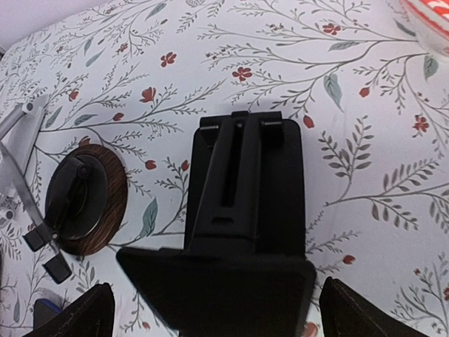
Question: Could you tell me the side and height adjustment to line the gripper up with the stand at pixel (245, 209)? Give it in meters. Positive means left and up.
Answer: [-0.011, 0.036]

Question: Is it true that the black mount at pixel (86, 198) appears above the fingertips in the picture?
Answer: yes

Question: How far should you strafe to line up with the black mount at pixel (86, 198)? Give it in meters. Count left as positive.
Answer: 0.097

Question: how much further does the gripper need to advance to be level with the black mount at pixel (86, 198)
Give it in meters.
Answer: 0.088

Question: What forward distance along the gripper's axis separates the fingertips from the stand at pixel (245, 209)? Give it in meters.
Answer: 0.014

